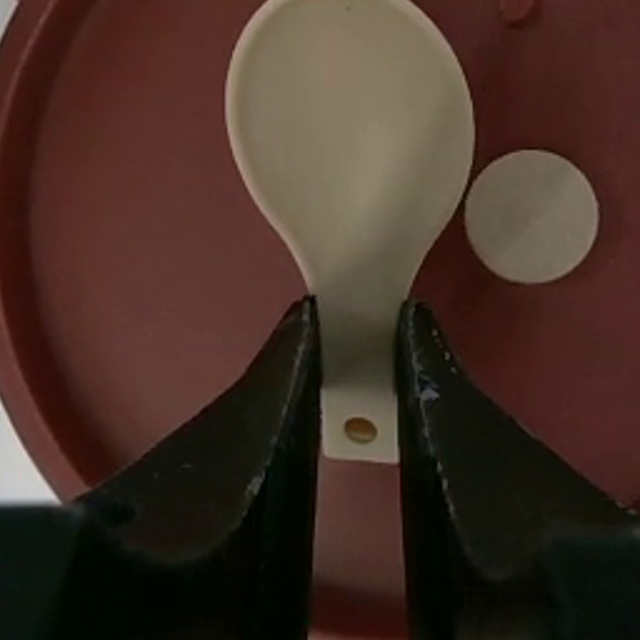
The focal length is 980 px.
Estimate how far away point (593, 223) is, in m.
0.152
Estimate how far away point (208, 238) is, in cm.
17.1
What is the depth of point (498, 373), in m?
0.161
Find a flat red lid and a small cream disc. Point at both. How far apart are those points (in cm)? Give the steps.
Flat red lid: at (633, 96), depth ≈ 15.6 cm
Small cream disc: at (531, 213), depth ≈ 15.4 cm
Offset in the image plane ≈ 2.5 cm
Depth offset = 15.6 − 15.4 = 0.2 cm
Total distance = √(offset in the image plane² + depth offset²) = √(2.5² + 0.2²) = 2.5 cm
